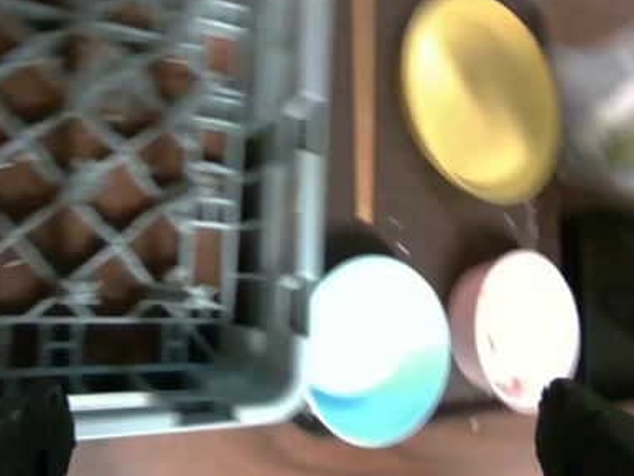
i need the depth for point (117, 46)
Use m.
Point (117, 46) sits 0.312 m from the camera.

Based on this photo, what's the distance between point (71, 60) and point (363, 84), in m?
A straight line from point (71, 60) to point (363, 84) would be 0.214 m long.

distance camera point (554, 345)
Use m.
Point (554, 345) is at a depth of 0.466 m.

Determine whether point (38, 84) is positioned at a distance of less than 0.2 m from the camera. (Y/N)
N

Could you estimate how far point (363, 84) is from the camera, in m?
From the lens, point (363, 84) is about 0.419 m away.

What depth would a depth sensor at the camera report for point (71, 60), in m?
From the lens, point (71, 60) is about 0.302 m away.

How far apart are point (153, 384) and point (554, 345) in real space, point to point, in m?
As the crow flies, point (153, 384) to point (554, 345) is 0.336 m.

